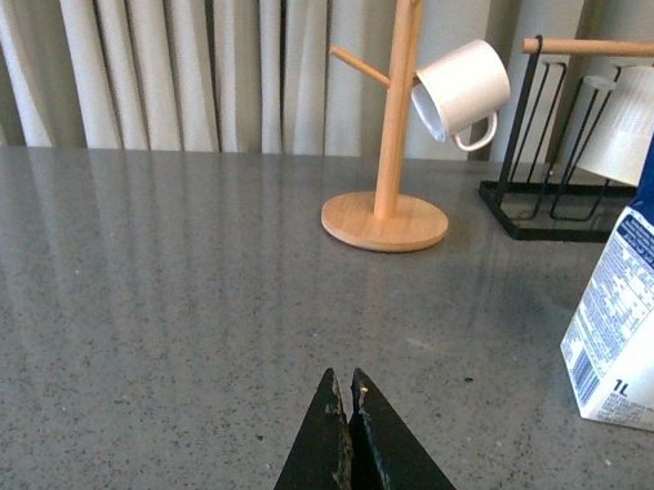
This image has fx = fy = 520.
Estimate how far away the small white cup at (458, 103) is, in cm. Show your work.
True span ≈ 8.4 cm
Edges: (423, 122), (507, 77)
Span in pixels = √((507 - 423)² + (122 - 77)²) = 95 px
Depth = focal length × true span / span in pixels = 520 × 8.4 / 95 = 46.0 cm
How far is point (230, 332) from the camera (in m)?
0.368
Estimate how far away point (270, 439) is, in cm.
28.3
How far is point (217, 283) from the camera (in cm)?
42.6
